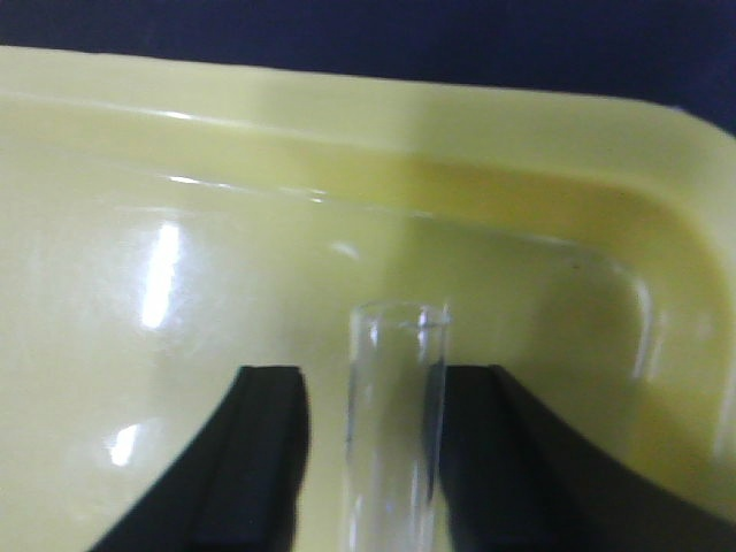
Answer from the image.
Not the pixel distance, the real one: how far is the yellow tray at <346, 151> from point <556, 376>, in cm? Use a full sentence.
The distance from the yellow tray at <346, 151> to point <556, 376> is 7.0 centimeters.

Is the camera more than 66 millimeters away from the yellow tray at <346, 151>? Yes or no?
Yes.

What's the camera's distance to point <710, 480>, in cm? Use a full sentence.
The range from the camera to point <710, 480> is 9.6 centimeters.

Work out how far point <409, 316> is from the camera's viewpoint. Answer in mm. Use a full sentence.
The distance between the lens and point <409, 316> is 135 millimeters.

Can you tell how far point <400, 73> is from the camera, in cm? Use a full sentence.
Point <400, 73> lies at roughly 14.6 centimeters from the camera.

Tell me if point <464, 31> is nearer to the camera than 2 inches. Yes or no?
No.

